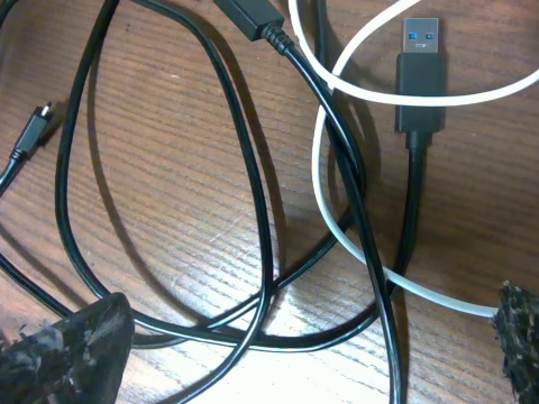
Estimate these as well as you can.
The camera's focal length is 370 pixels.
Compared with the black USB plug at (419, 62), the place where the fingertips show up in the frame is lower.
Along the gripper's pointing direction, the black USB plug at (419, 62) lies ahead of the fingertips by 0.064 m.
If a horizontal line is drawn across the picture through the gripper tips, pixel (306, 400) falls below it.
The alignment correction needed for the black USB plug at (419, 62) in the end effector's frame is 0.039 m to the right and 0.062 m up.
